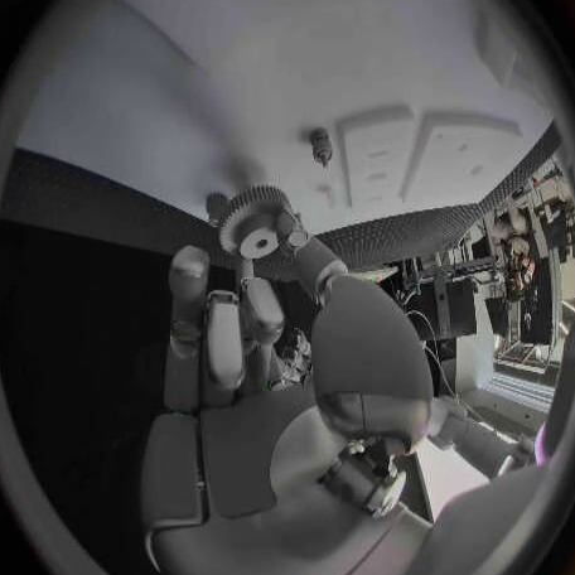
Is the toothed gear at 255,228 located more distant from the camera compared to pixel 365,182?
A) No
B) Yes
A

Is it the case that pixel 375,204 lies farther from the camera than pixel 420,218?
A) Yes
B) No
B

Depth reading at pixel 169,138?
A) 11.2 centimeters
B) 7.8 centimeters
C) 3.7 centimeters
D) 5.4 centimeters
B

Ranking pixel 347,155 and pixel 247,115 by distance from the camera, which comes out farther?
A) pixel 247,115
B) pixel 347,155
B

Depth estimate for pixel 160,148, please.
A) 8.2 centimeters
B) 12.2 centimeters
A

